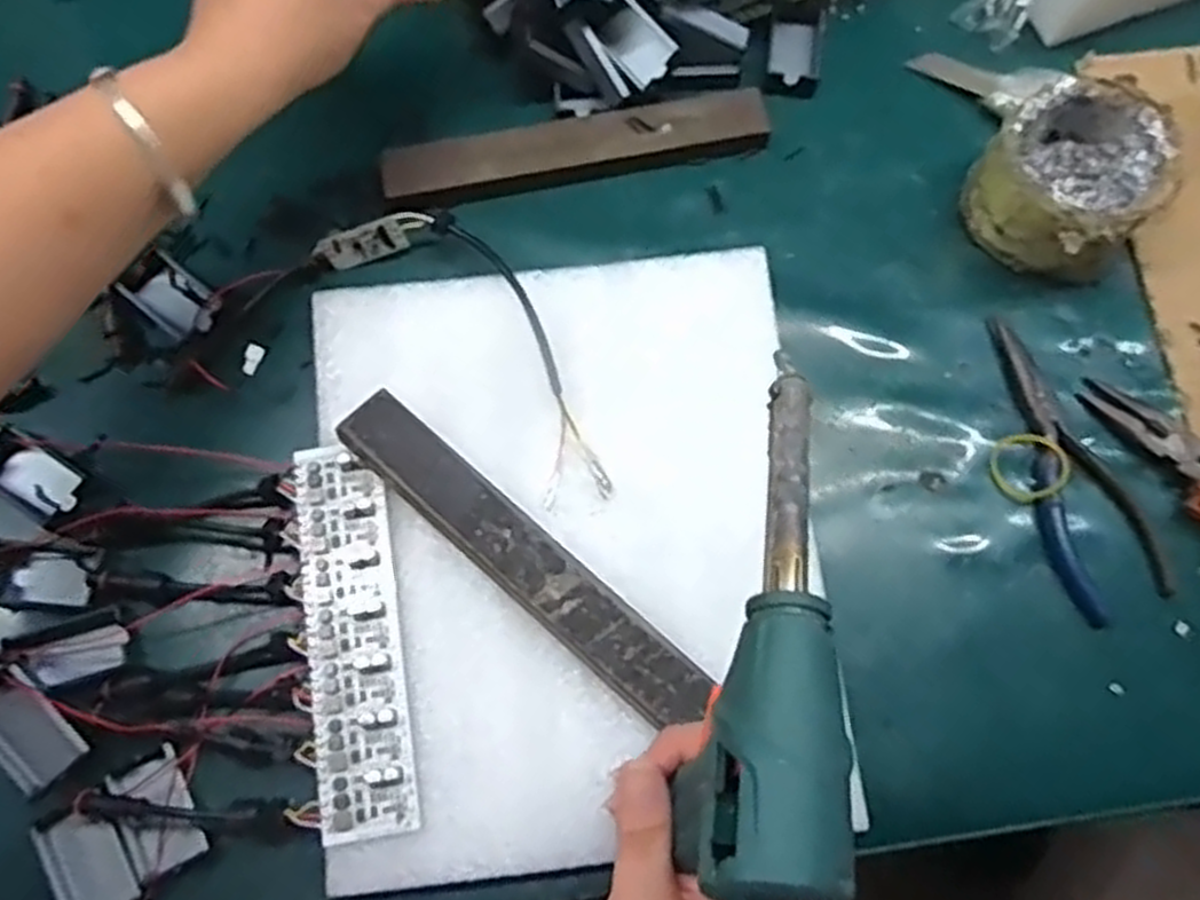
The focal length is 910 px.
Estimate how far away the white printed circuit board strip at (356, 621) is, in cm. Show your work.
Opposite edges: (340, 446), (371, 839)
True size parallel to the image plane: about 17.6 cm
Size in pixels = sqrt((371 - 340)^2 + (839 - 446)^2) = 394 px
Distance from the camera = focal length * true size / size in pixels = 910 * 17.6 / 394 = 40.6 cm
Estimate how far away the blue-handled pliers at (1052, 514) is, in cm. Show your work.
Opposite edges: (988, 319), (1170, 597)
True size parallel to the image plane: about 16.4 cm
Size in pixels = sqrt((1170 - 988)^2 + (597 - 319)^2) = 332 px
Distance from the camera = focal length * true size / size in pixels = 910 * 16.4 / 332 = 45.0 cm
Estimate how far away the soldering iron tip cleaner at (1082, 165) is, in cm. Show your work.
Opposite edges: (1151, 99), (994, 258)
True size parallel to the image plane: about 11.5 cm
Size in pixels = sqrt((1151 - 994)^2 + (258 - 99)^2) = 223 px
Distance from the camera = focal length * true size / size in pixels = 910 * 11.5 / 223 = 46.9 cm
